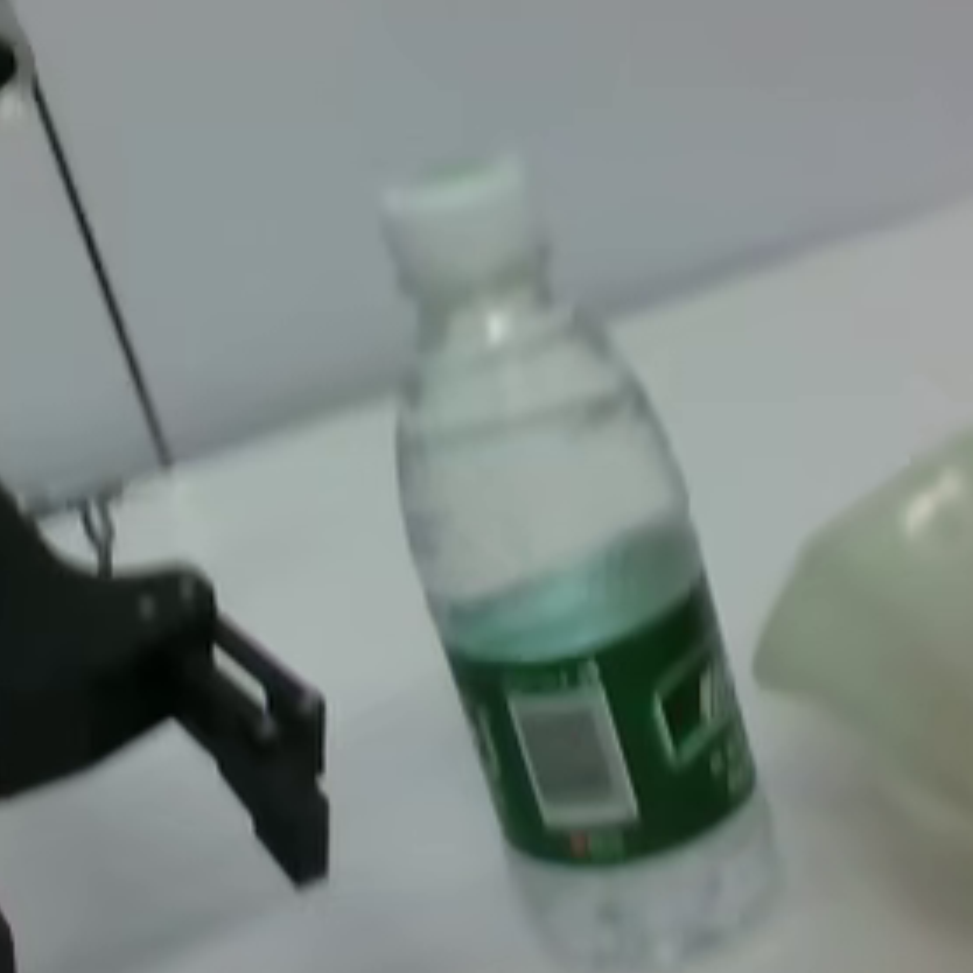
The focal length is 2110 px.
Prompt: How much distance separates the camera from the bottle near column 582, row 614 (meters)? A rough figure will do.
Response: 0.43 meters or so.

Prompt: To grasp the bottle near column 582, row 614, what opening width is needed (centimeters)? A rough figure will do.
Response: Just about 6 centimeters.

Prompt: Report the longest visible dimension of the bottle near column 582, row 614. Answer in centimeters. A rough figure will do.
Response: Roughly 18 centimeters at its longest.

